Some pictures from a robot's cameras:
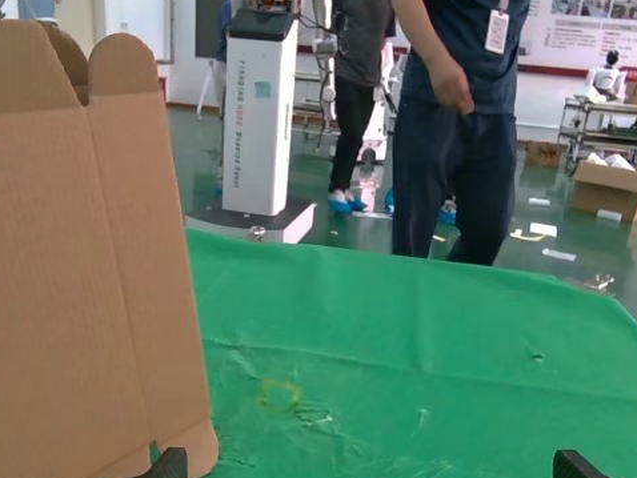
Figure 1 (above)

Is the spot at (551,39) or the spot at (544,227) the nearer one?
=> The closer one is the spot at (544,227).
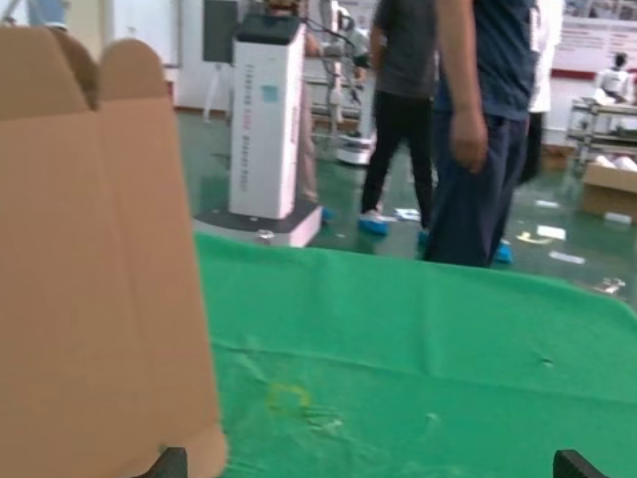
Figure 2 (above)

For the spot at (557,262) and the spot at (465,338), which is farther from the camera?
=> The spot at (557,262), it's more distant.
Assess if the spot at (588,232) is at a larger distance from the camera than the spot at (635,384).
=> yep
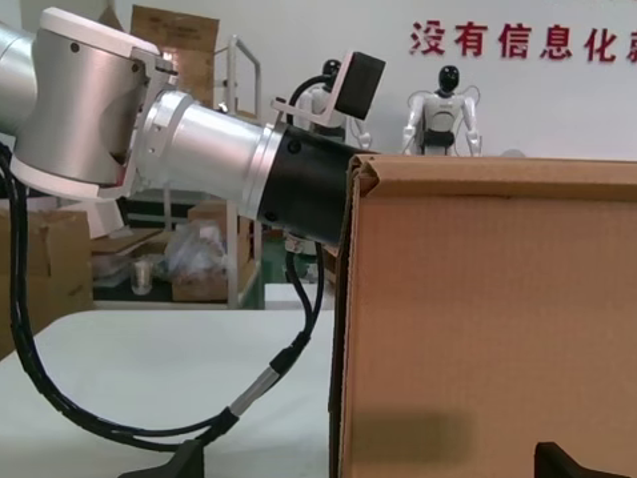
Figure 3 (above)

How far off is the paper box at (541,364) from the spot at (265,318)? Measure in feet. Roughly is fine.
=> Close to 2 feet.
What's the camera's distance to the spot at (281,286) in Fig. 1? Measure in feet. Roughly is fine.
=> 2 feet or so.
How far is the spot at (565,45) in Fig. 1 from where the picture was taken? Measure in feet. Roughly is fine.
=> The camera is 18 feet from the spot at (565,45) in Fig. 1.
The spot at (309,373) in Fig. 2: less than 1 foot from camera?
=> nope
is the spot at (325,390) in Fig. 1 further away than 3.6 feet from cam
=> nope
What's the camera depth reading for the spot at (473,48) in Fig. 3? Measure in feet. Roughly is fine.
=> Maybe 14 feet.
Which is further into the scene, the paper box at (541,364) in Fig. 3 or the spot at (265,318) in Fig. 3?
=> The spot at (265,318) in Fig. 3 lies farther out.
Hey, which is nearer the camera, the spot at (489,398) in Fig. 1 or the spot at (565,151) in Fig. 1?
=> The spot at (489,398) in Fig. 1, it seems.
